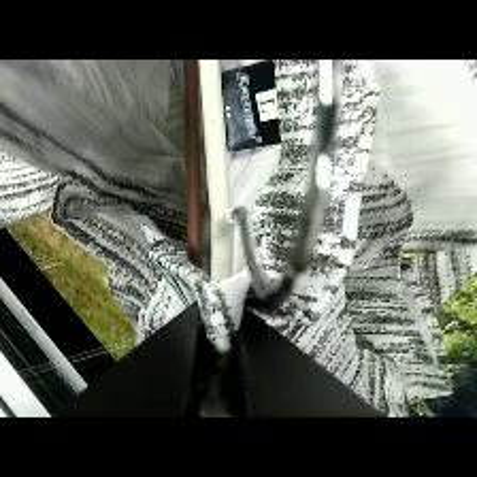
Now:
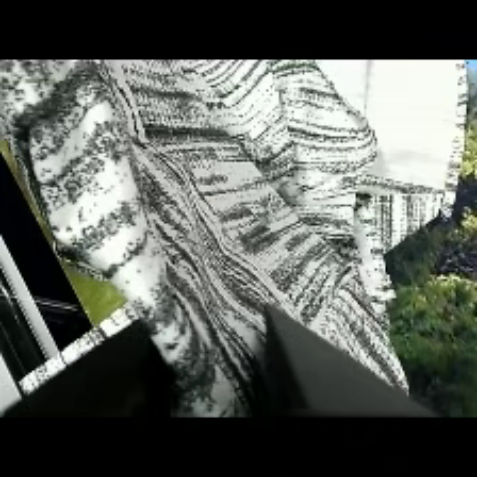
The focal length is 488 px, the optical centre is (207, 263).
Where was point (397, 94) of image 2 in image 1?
[417, 144]
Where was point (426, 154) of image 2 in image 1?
[460, 200]
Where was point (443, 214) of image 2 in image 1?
out of view
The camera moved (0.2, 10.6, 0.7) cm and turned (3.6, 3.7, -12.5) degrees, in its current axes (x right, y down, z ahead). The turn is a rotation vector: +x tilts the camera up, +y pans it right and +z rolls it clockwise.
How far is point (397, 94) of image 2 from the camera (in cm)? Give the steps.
Match in image 1: (417, 144)
Lens distortion: small
Corrected for the turn = (417, 144) rotated by (-3.6, -3.7, 12.5) degrees = (395, 221)
Disparity in y = 221 − 94 = 127 px
Pixels from centre = 221 − 263 = -42 px
Depth = (focal length × move down − pixels from centre × move ahead) / disparity = (488 × 10.6 − (-42) × 0.7) / 127 = (5172.8 − (-29.4)) / 127 = 5202.2 / 127 = 41.0 cm
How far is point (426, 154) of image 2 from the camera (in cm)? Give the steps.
Match in image 1: (460, 200)
Lens distortion: small
Corrected for the turn = (460, 200) rotated by (-3.6, -3.7, 12.5) degrees = (425, 283)
Disparity in y = 283 − 154 = 129 px
Pixels from centre = 283 − 263 = 20 px
Depth = (focal length × move down − pixels from centre × move ahead) / disparity = (488 × 10.6 − 20 × 0.7) / 129 = (5172.8 − 14) / 129 = 5158.8 / 129 = 40.0 cm
